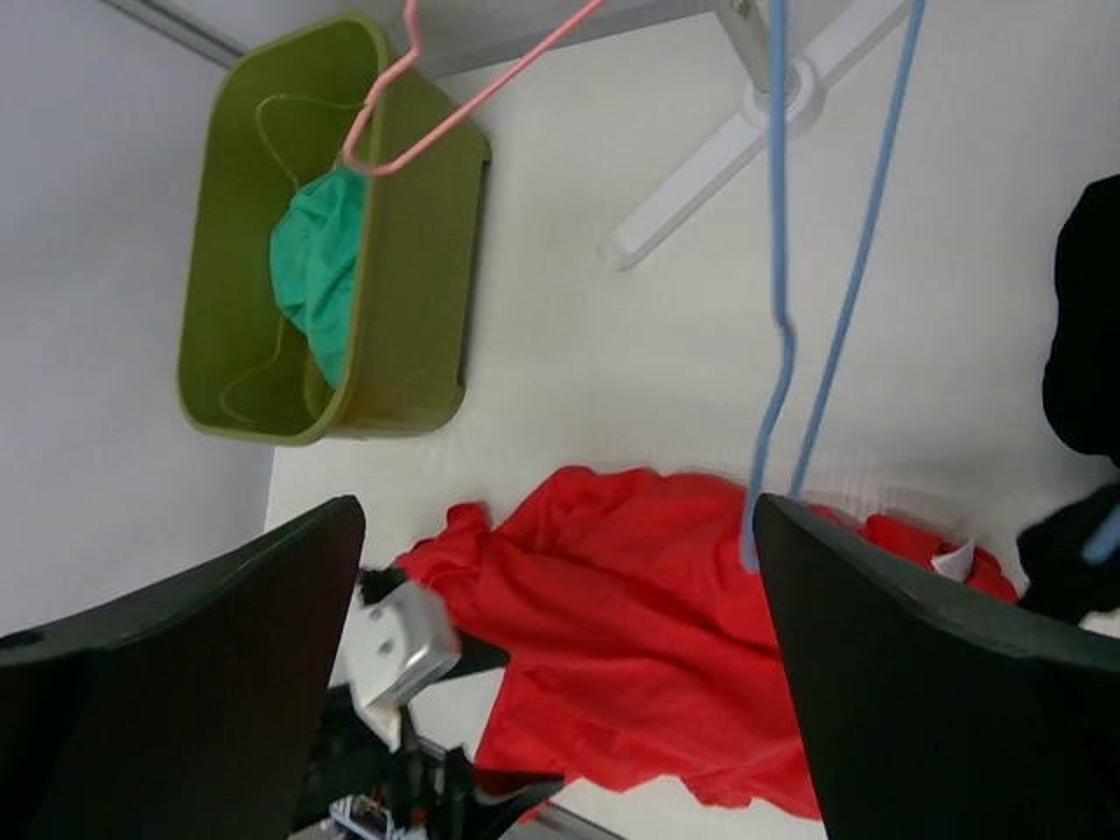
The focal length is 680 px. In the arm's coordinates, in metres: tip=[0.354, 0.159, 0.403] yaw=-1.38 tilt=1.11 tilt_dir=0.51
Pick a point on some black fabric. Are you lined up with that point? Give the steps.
Black fabric: pixel (1078, 384)
Going straight down, the gripper lands at: (865, 514)
Error right in the picture ≈ 0.129 m
Error up in the picture ≈ 0.076 m
Picture right, in the arm's axes = (cos(yaw), sin(yaw)) = (cos(-1.38), sin(-1.38)) = (0.190, -0.982)
Picture up, in the arm's axes = (-sin(yaw), cos(yaw)) = (0.982, 0.190)
Move = error right × picture right + error up × picture up = 0.129 × (0.190, -0.982) + 0.076 × (0.982, 0.190) = (0.099, -0.112) m
Goal = tip + move = (0.354, 0.159) + (0.099, -0.112) = (0.453, 0.047) m
Length of the move = √(0.099² + (-0.112)²) = 0.149 m
Lined up (within 0.02 m)? 0.149 ≥ 0.02, so no
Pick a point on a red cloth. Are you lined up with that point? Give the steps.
Red cloth: pixel (627, 613)
Going straight down, the gripper lands at: (865, 514)
Error right in the picture ≈ -0.176 m
Error up in the picture ≈ -0.076 m
Picture right, in the arm's axes = (cos(yaw), sin(yaw)) = (cos(-1.38), sin(-1.38)) = (0.190, -0.982)
Picture up, in the arm's axes = (-sin(yaw), cos(yaw)) = (0.982, 0.190)
Move = error right × picture right + error up × picture up = -0.176 × (0.190, -0.982) + (-0.076) × (0.982, 0.190) = (-0.108, 0.158) m
Goal = tip + move = (0.354, 0.159) + (-0.108, 0.158) = (0.246, 0.317) m
Length of the move = √((-0.108)² + 0.158²) = 0.191 m
Lined up (within 0.02 m)? 0.191 ≥ 0.02, so no
